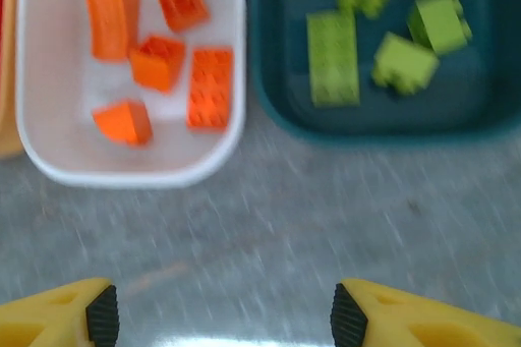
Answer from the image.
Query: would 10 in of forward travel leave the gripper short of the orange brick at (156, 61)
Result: no
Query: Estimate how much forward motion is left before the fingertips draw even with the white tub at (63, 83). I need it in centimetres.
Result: about 24.5 cm
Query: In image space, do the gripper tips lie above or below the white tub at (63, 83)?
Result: below
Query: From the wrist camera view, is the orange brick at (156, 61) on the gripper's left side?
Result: yes
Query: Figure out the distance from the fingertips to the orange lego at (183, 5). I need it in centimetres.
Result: about 24.9 cm
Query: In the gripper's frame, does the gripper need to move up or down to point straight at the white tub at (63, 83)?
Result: down
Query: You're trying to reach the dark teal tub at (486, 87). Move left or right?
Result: right
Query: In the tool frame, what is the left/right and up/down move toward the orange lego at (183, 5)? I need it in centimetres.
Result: left: 3.0 cm and up: 3.8 cm
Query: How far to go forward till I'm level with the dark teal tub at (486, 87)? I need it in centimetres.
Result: about 17.9 cm
